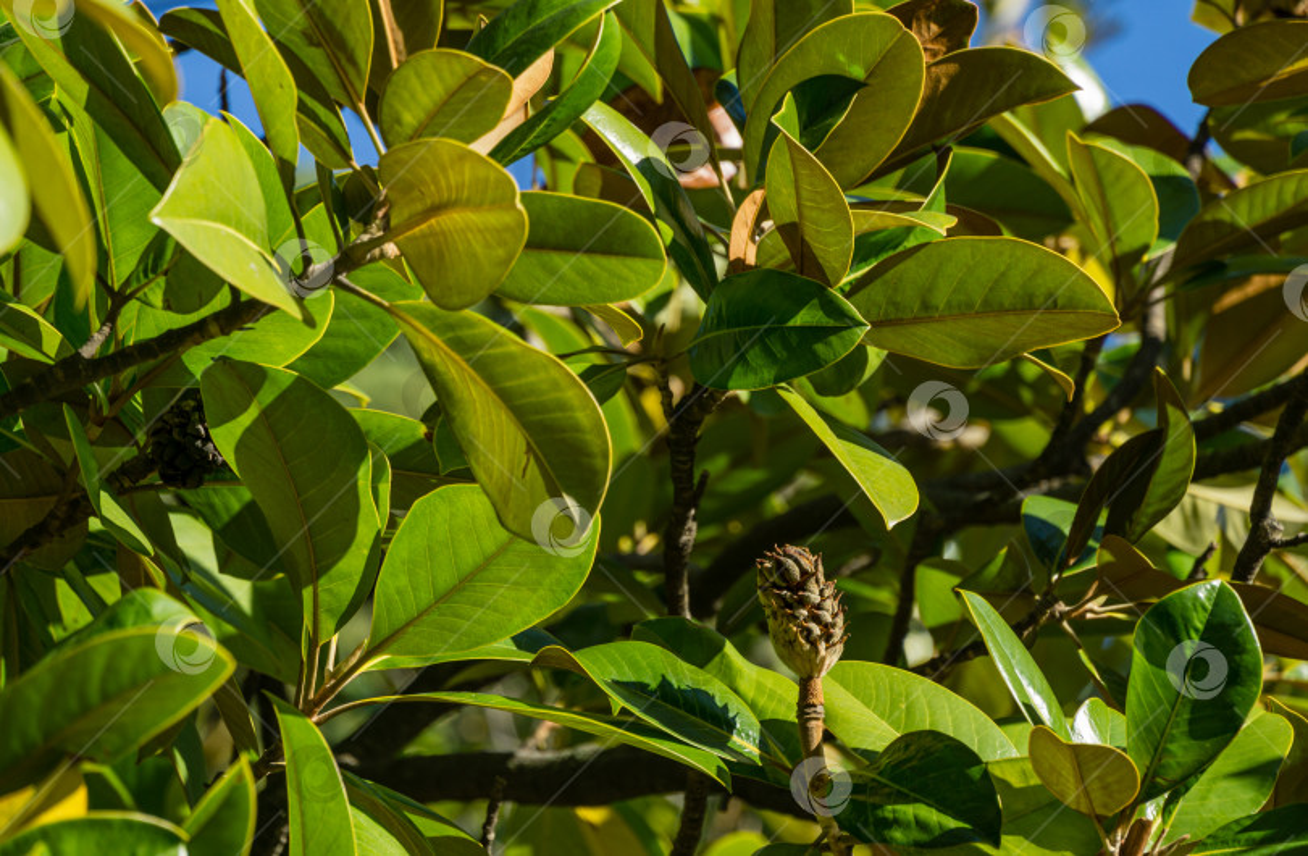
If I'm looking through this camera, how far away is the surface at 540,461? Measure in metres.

0.745 m

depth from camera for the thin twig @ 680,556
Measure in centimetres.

103.6 cm

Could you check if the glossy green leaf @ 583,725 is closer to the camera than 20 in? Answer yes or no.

no

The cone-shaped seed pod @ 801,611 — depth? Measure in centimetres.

82.4 cm

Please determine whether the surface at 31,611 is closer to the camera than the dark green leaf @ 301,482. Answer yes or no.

no

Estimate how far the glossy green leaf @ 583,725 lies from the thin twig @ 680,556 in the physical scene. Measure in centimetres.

24.6 cm

